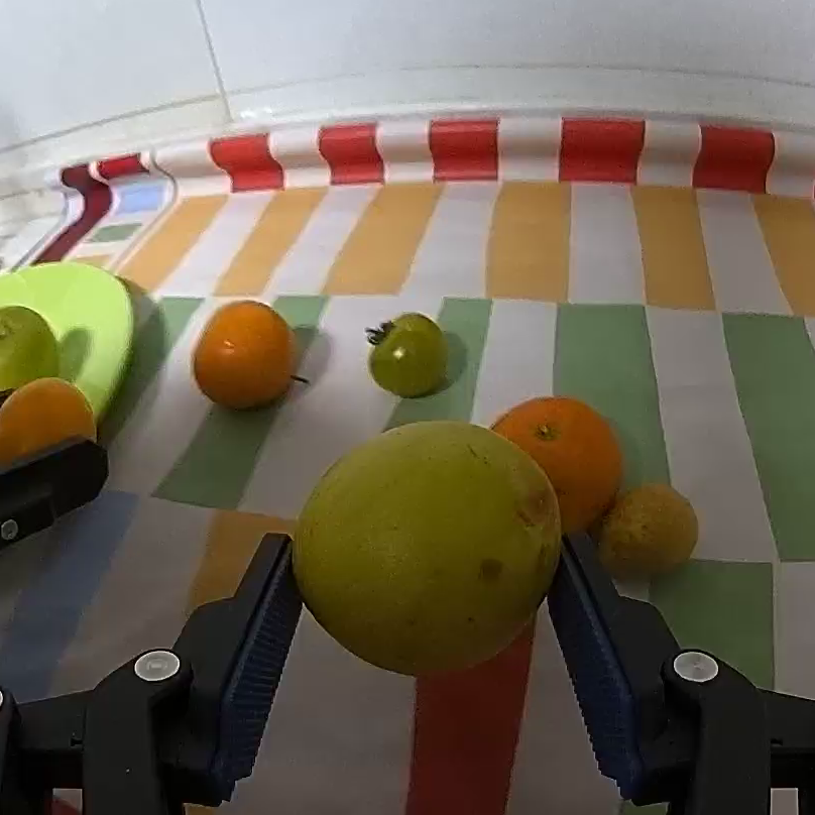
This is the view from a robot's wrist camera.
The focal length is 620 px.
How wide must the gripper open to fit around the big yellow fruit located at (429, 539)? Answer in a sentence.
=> The big yellow fruit located at (429, 539) has a width of 4.4 centimetres.
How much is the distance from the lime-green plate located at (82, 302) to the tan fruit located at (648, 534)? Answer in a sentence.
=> As the crow flies, the lime-green plate located at (82, 302) to the tan fruit located at (648, 534) is 27.7 centimetres.
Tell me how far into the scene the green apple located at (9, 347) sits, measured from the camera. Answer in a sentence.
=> The green apple located at (9, 347) sits 21.3 centimetres from the camera.
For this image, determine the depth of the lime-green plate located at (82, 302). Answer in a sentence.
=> The lime-green plate located at (82, 302) sits 28.0 centimetres from the camera.
